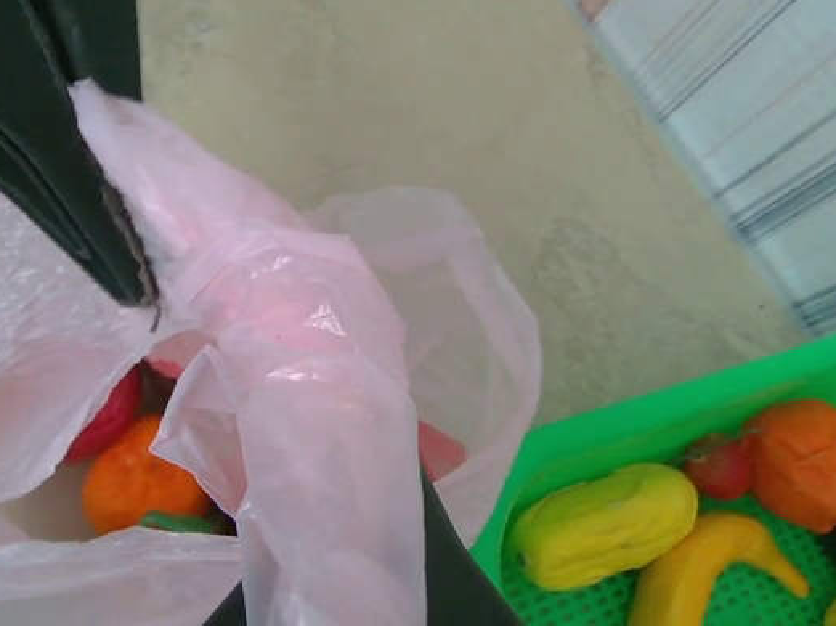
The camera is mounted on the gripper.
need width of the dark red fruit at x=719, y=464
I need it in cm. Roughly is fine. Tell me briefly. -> Probably around 4 centimetres.
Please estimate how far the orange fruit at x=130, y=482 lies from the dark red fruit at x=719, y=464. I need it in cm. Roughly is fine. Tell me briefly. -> 33 centimetres
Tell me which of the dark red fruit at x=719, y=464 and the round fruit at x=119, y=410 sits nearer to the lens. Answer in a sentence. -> That would be the round fruit.
